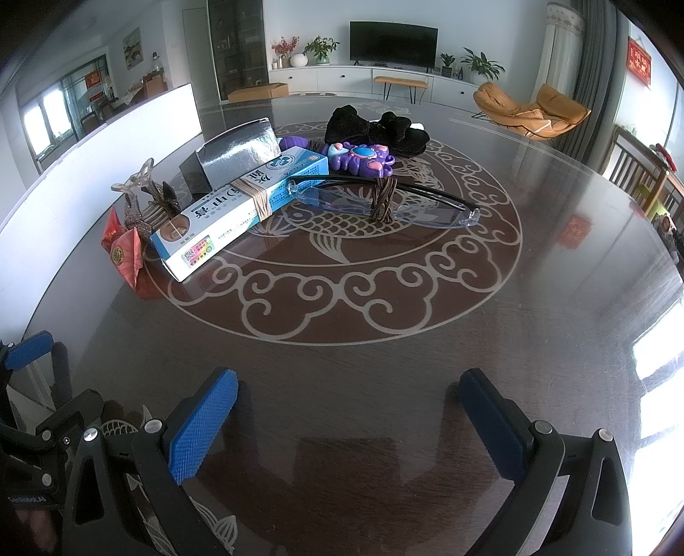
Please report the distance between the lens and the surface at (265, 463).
3.8 inches

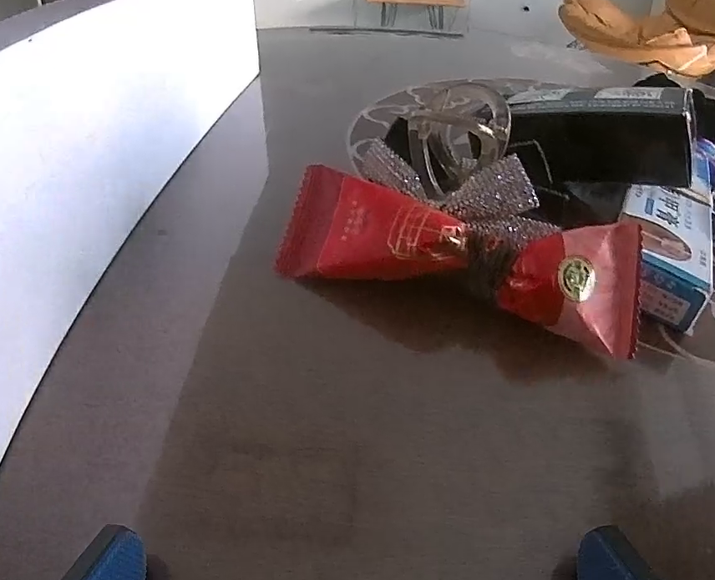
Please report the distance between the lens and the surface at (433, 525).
4.8 inches

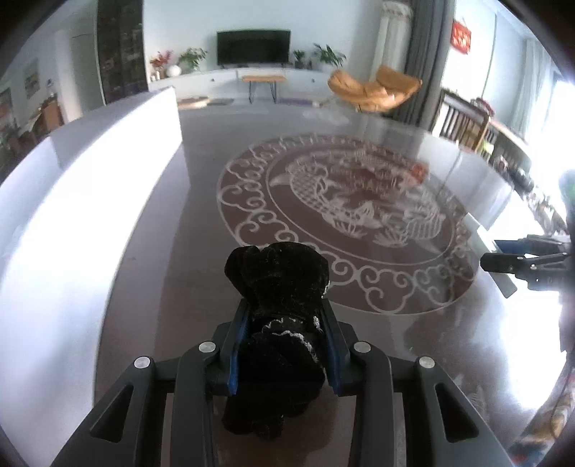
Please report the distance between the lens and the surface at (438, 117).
64.7 inches

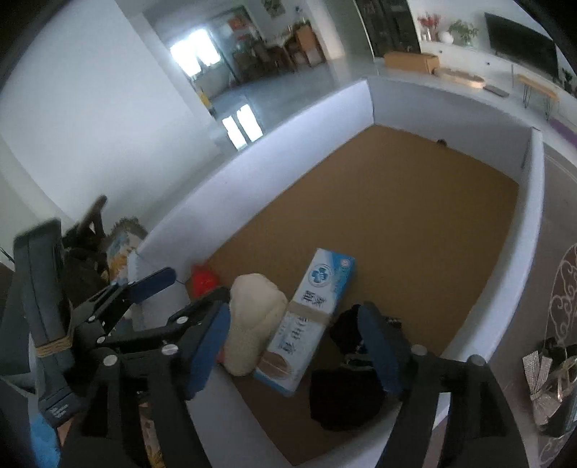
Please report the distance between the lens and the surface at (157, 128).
55.0 inches

